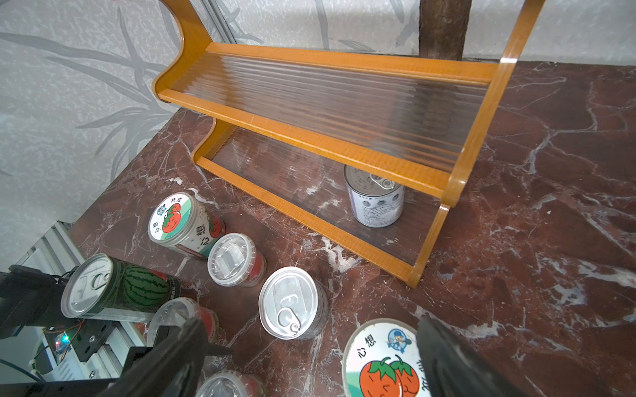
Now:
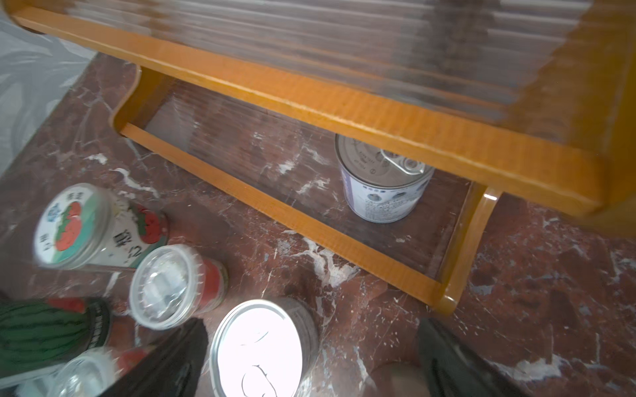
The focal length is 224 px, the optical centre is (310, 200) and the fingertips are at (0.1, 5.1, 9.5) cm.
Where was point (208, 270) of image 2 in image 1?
[256, 253]
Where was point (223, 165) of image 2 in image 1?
[267, 187]
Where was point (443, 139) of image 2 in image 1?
[403, 170]
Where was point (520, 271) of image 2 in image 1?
[472, 265]
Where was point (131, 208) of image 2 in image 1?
[206, 211]
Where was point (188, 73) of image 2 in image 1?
[258, 128]
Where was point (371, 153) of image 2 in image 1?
[364, 177]
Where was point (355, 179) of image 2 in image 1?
[354, 191]
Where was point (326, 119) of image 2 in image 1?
[337, 156]
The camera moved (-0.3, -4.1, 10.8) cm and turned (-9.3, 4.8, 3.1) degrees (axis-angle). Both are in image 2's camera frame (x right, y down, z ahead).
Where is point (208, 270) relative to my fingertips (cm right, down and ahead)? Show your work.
Same point in image 1: (256, 253)
Lens distortion: small
With the camera's turn undone = (256, 253) rotated by (9.3, -4.8, -3.1) degrees = (239, 220)
Parallax in y = 220 − 270 = -50 px
Pixels from centre = 220 − 200 = 20 px
Depth = (focal length × move down − pixels from centre × move ahead) ÷ parallax = (224 × (-4.1) − 20 × 10.8) ÷ (-50) = (-918.4 − 216) ÷ (-50) = -1134.4 ÷ (-50) = 22.7 cm
Right of the camera ≈ -10.4 cm
Down from the camera ≈ 6.6 cm
From the fingertips = (right, down, depth) − fingertips = (-10.4, 6.6, 22.7) − (0.1, 5.1, 9.5) = (-10.5, 1.5, 13.2) cm
Between the fingers? no
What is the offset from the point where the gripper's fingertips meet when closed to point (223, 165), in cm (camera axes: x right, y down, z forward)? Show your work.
Same point in image 1: (267, 187)
Lens distortion: small
With the camera's turn undone = (267, 187) rotated by (9.3, -4.8, -3.1) degrees = (244, 152)
Parallax in x = 244 − 223 = 21 px
Pixels from centre = 244 − 310 = -66 px
Depth = (focal length × move right − pixels from centre × move ahead) ÷ parallax = (224 × (-0.3) − (-66) × 10.8) ÷ 21 = (-67.2 − (-712.8)) ÷ 21 = 645.6 ÷ 21 = 30.7 cm
Right of the camera ≈ -12.0 cm
Down from the camera ≈ -4.5 cm
From the fingertips = (right, down, depth) − fingertips = (-12.0, -4.5, 30.7) − (0.1, 5.1, 9.5) = (-12.1, -9.6, 21.2) cm
Between the fingers? no
